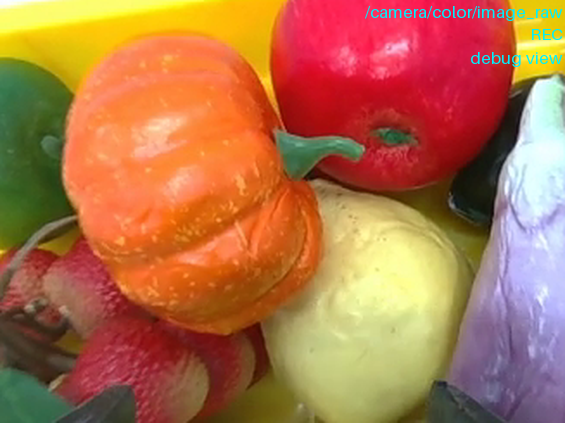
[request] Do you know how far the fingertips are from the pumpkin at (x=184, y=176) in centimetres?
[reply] approx. 5.7 cm
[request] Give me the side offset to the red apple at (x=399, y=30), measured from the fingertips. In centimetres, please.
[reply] 3.1 cm right
